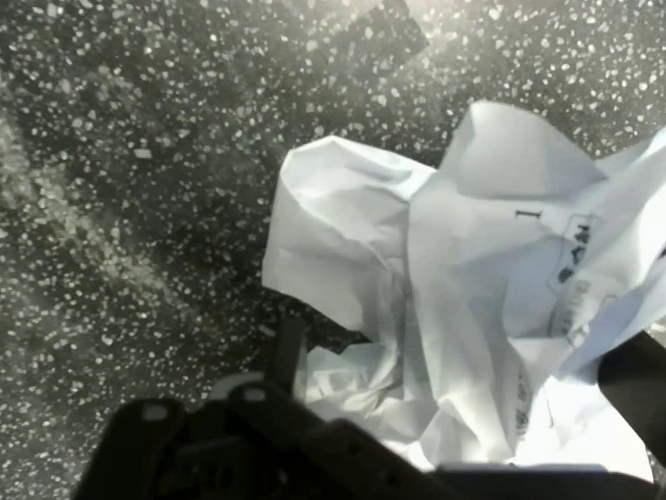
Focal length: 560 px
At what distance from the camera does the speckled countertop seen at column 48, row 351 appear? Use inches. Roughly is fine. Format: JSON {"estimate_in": 8}
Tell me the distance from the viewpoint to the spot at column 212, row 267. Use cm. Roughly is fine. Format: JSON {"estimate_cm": 20}
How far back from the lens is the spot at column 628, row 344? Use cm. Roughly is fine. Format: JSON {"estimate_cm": 15}
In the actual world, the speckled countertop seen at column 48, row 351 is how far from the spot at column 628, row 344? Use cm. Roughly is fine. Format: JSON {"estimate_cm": 19}
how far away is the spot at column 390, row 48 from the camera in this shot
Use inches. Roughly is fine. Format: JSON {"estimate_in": 7}
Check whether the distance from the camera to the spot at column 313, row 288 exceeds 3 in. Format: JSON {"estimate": true}
